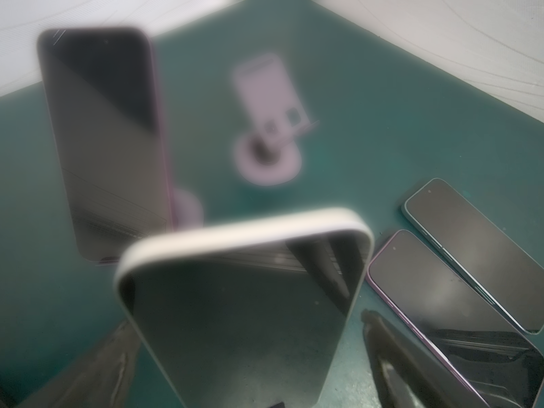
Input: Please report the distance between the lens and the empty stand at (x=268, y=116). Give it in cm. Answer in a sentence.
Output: The distance from the camera to the empty stand at (x=268, y=116) is 21.7 centimetres.
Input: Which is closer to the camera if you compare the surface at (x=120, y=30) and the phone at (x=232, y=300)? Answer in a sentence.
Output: Comparing the surface at (x=120, y=30) and the phone at (x=232, y=300), the smaller distance from the camera belongs to the phone at (x=232, y=300).
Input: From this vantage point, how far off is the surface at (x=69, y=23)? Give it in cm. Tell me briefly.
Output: The surface at (x=69, y=23) is at a depth of 29.0 centimetres.
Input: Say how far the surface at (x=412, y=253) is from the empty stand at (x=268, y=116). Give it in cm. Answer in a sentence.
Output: The surface at (x=412, y=253) and the empty stand at (x=268, y=116) are 19.0 centimetres apart.
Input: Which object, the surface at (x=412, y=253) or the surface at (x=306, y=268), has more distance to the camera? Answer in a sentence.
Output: Seen from the camera, of the surface at (x=412, y=253) and the surface at (x=306, y=268) the further one is the surface at (x=412, y=253).
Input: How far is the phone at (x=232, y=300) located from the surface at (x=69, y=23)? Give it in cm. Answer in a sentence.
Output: The direct distance between the phone at (x=232, y=300) and the surface at (x=69, y=23) works out to 44.5 centimetres.
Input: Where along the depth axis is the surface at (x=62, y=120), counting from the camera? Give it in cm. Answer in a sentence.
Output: From the viewpoint of this photo, the surface at (x=62, y=120) is 13.5 centimetres away.
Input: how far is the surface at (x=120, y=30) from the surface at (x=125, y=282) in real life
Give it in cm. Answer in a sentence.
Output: The surface at (x=125, y=282) and the surface at (x=120, y=30) are 15.3 centimetres apart.
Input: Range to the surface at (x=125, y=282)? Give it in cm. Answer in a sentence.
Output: The camera is separated from the surface at (x=125, y=282) by 5.1 centimetres.
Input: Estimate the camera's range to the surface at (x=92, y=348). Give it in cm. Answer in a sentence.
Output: The image puts the surface at (x=92, y=348) at a depth of 6.7 centimetres.
